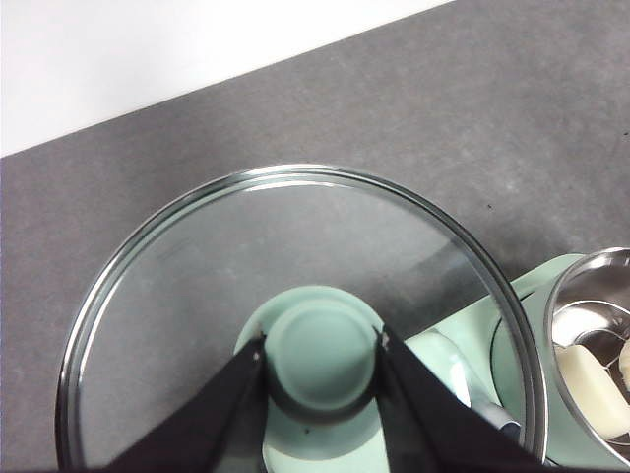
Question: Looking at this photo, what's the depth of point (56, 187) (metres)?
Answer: Roughly 0.468 m from the viewpoint.

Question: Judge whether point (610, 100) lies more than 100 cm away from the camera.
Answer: Nope.

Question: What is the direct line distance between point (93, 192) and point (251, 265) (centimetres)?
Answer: Straight line: 18.4 cm.

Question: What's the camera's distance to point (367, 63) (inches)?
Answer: Its depth is about 22.7 in.

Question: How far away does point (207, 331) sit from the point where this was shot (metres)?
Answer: It's about 0.424 m away.

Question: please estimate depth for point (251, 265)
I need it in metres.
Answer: Looks like 0.452 m.

